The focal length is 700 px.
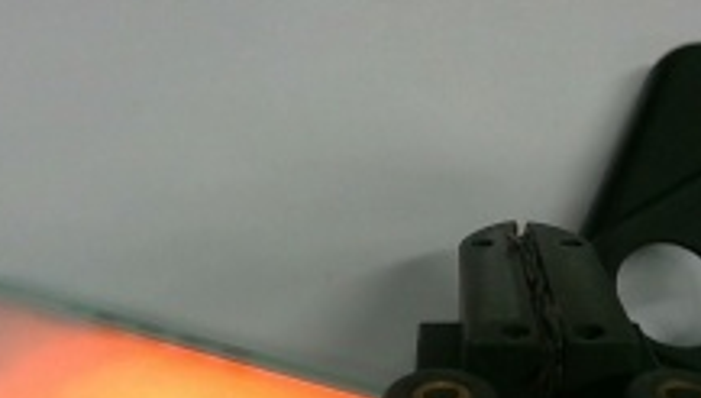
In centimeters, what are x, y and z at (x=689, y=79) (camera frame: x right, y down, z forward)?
(6.2, -2.2, 12.4)

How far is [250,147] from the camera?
0.434 feet

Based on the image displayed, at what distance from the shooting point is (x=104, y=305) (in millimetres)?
116

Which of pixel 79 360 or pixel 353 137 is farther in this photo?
pixel 353 137

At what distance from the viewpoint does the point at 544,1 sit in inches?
5.93

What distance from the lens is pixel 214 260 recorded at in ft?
0.39

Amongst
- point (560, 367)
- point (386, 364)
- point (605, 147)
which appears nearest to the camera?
point (560, 367)

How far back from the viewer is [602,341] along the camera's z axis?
2.72 inches

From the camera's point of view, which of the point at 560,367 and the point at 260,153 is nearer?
the point at 560,367

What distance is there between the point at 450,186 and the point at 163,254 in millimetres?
50

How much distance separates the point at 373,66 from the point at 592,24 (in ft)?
0.16

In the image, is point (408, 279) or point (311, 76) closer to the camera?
point (408, 279)

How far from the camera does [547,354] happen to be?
0.230 ft

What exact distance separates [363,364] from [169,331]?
0.101ft

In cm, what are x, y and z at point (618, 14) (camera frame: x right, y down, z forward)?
(5.8, -4.0, 14.8)

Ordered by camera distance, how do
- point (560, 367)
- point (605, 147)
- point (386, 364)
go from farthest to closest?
point (605, 147) > point (386, 364) > point (560, 367)

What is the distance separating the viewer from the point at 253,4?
151 mm

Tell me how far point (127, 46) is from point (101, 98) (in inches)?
0.51

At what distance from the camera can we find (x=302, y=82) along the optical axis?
0.14 metres

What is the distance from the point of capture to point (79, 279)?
0.391 feet

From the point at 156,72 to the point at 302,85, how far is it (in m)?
0.03

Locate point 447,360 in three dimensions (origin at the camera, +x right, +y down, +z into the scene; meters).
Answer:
(0.011, 0.019, 0.080)

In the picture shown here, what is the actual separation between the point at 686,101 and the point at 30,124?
118 millimetres
